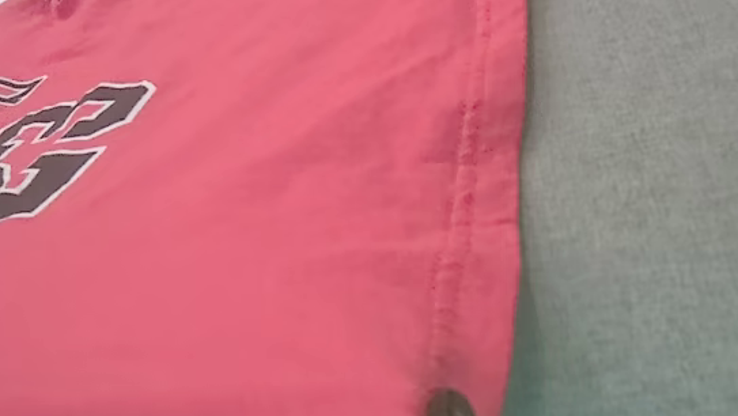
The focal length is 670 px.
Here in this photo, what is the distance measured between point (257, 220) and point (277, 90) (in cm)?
6.6

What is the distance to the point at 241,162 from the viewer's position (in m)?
0.207

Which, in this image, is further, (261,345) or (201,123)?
(201,123)

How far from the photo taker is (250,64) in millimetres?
258

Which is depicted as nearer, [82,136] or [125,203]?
[125,203]

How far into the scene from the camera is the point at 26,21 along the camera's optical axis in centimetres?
37.9

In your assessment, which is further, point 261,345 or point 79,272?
point 79,272

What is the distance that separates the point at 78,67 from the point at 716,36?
253 millimetres

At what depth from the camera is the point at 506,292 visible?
0.152 m

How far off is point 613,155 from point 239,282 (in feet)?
0.343

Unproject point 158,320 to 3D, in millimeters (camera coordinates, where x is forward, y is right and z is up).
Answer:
(166, -52, -28)

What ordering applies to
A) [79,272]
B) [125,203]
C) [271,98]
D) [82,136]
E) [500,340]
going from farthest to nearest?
1. [82,136]
2. [271,98]
3. [125,203]
4. [79,272]
5. [500,340]

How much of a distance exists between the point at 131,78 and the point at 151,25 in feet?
0.147

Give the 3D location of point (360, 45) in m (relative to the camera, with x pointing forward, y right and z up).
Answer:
(0.241, -0.002, 0.053)

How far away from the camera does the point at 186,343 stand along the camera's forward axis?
0.512 feet

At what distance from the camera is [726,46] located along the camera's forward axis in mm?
200

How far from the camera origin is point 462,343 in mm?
143

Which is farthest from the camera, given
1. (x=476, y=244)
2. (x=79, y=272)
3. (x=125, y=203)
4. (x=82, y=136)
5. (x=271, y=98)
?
(x=82, y=136)

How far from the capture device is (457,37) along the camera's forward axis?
22.7cm

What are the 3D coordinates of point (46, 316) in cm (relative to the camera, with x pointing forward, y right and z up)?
(17.8, -8.4, -2.8)

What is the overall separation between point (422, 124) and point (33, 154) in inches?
5.82

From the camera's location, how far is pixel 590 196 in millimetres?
177

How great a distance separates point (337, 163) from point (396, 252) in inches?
1.67
